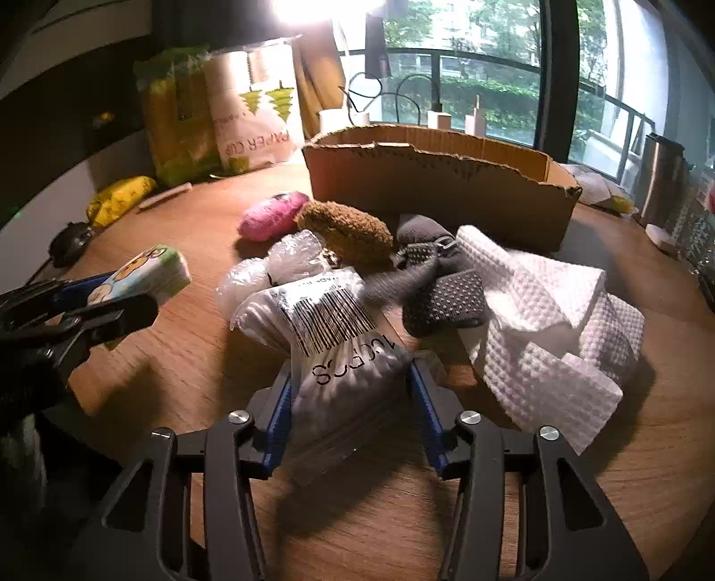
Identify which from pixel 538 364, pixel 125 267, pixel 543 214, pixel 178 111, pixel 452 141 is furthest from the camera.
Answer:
pixel 178 111

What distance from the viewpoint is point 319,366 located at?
0.348 ft

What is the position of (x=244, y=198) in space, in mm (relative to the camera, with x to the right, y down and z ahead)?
(-137, -119, 317)

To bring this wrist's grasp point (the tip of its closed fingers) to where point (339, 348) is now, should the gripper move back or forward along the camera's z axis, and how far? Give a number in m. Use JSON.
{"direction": "back", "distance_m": 0.019}

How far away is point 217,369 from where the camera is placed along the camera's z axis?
0.144m

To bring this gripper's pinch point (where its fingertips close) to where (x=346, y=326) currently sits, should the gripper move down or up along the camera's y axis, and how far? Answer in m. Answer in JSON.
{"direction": "up", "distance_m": 0.022}

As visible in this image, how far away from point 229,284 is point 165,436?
9.5 cm

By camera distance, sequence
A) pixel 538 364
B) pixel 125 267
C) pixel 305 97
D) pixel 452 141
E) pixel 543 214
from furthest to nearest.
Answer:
1. pixel 305 97
2. pixel 452 141
3. pixel 543 214
4. pixel 125 267
5. pixel 538 364

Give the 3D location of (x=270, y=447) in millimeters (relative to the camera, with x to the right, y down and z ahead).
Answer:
(-25, 46, 70)

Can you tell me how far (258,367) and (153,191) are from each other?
45.4 cm

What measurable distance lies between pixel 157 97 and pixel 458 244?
1.601 feet

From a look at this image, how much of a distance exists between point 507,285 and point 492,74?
194.2 cm

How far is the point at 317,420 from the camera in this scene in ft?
0.319

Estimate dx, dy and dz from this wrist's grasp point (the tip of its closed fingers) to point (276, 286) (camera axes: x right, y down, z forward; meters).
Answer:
(-0.042, -0.040, 0.013)

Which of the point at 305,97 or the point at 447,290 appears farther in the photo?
the point at 305,97

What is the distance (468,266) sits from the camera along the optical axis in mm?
145

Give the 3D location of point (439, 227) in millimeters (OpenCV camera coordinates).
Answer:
(55, -41, 165)

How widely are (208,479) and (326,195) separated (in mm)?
268

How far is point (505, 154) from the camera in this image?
0.261m

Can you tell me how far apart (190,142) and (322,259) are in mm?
403

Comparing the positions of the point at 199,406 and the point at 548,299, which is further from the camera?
the point at 199,406

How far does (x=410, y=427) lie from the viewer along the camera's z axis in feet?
0.385

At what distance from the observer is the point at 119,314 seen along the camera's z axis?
0.306 ft

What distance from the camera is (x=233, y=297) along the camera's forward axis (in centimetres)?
13.9

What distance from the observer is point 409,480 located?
0.099 m

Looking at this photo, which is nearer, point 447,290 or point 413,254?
point 447,290

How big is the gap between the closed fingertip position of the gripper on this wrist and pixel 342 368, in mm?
25
